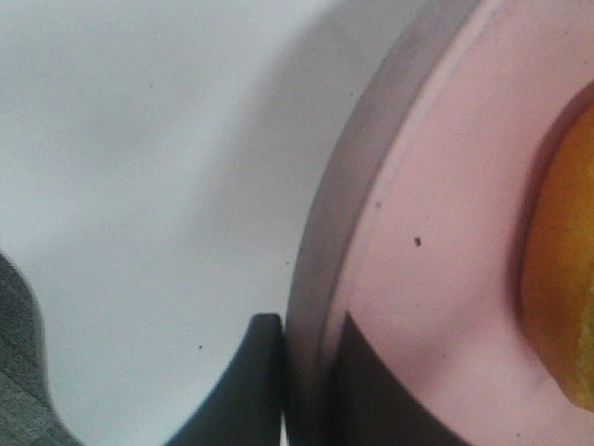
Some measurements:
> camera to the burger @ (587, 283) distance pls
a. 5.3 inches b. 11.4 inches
a.
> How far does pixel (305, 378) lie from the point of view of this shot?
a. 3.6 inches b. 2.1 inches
a.
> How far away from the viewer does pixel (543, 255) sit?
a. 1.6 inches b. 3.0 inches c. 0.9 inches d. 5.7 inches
d.
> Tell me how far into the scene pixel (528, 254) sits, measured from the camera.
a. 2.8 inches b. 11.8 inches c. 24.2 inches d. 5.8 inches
d.
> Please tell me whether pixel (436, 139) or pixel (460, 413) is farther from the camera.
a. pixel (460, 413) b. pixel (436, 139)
a.
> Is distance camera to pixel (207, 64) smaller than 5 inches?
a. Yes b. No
b.
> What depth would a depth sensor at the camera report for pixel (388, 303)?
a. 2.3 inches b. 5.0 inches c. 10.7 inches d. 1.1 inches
b.
